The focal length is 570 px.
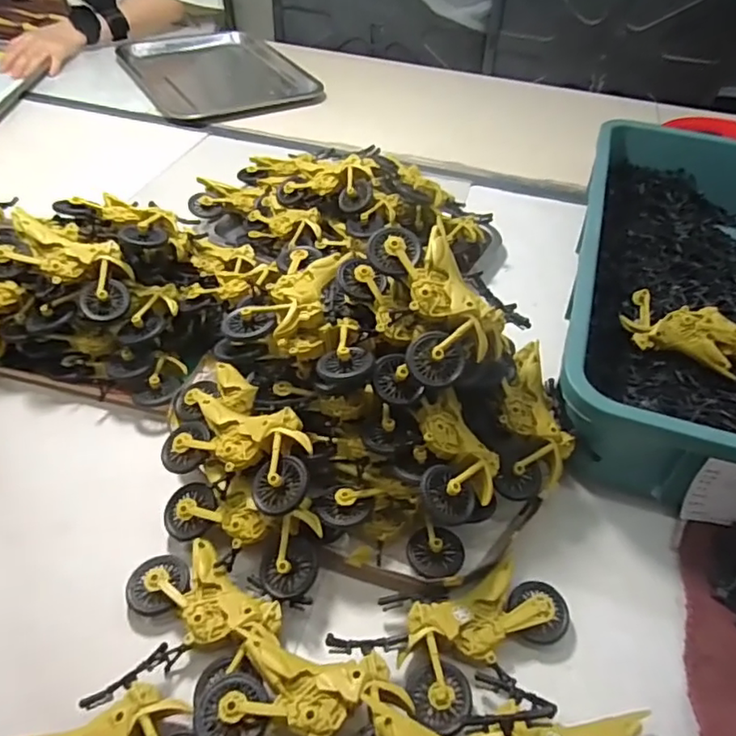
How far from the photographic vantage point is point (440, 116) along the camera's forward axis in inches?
38.38

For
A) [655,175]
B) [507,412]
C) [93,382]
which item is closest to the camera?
[507,412]

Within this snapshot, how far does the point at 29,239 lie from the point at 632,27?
3.377ft

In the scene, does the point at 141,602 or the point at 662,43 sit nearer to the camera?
the point at 141,602

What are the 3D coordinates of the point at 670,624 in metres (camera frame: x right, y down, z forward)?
(0.200, 0.168, 0.376)

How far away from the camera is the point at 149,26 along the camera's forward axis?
1122 millimetres

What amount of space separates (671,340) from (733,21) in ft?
2.637

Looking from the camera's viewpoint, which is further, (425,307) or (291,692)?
(425,307)

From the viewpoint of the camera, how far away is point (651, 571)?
403 mm

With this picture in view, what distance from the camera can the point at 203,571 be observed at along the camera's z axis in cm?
38.1

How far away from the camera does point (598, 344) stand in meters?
0.501

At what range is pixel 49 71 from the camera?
98.8cm

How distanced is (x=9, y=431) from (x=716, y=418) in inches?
21.83

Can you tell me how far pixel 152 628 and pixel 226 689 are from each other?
80 millimetres

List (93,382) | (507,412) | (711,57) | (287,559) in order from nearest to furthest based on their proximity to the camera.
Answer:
(287,559)
(507,412)
(93,382)
(711,57)

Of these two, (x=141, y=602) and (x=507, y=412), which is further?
(x=507, y=412)

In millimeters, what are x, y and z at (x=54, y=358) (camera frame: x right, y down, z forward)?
(-262, -9, 501)

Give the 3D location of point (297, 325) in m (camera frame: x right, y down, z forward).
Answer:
(-0.048, -0.030, 0.401)

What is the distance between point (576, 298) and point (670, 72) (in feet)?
2.714

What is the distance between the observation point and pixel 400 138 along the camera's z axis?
0.920 meters

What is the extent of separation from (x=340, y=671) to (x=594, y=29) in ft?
3.671

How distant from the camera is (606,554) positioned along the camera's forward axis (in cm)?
41.4

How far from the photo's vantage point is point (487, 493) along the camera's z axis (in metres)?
0.376
